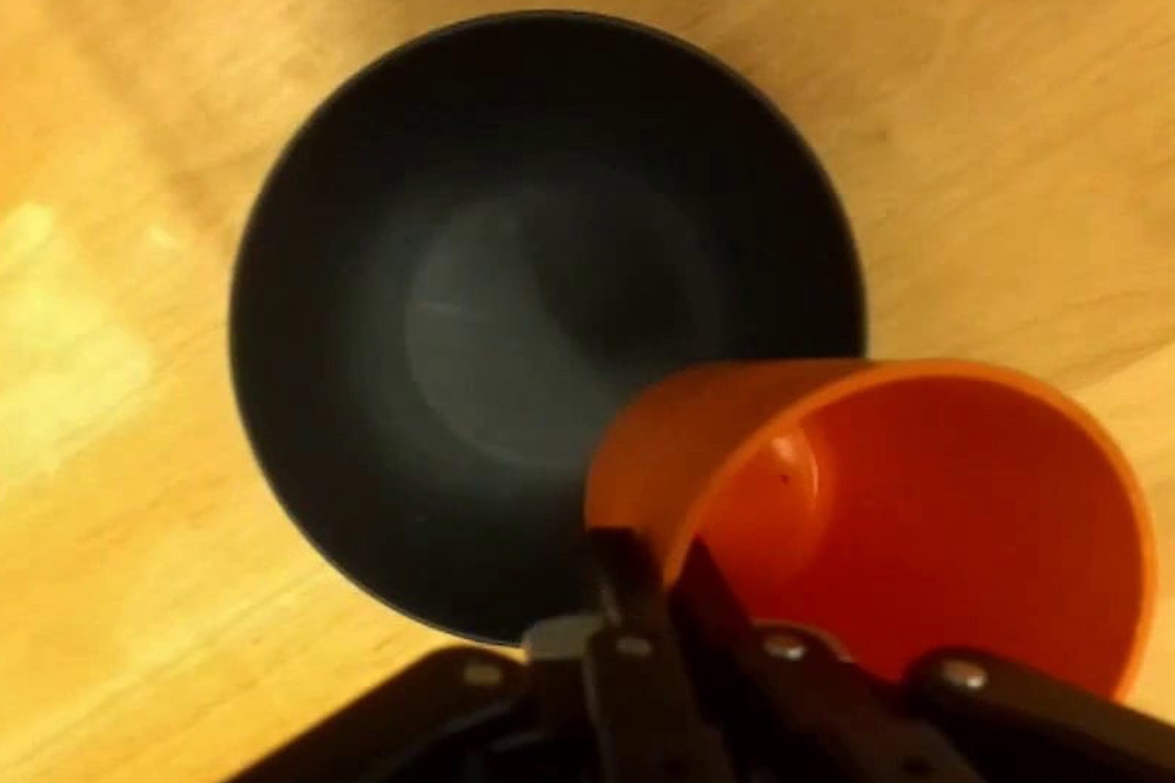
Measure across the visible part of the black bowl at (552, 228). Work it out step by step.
Real size ≈ 17.2 cm
Opposite edges: (286, 508), (748, 85)
Apparent size = √((748 − 286)² + (508 − 85)²) = 626 px
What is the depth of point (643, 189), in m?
0.332
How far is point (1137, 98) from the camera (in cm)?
31.9
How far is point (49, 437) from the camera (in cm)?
39.6
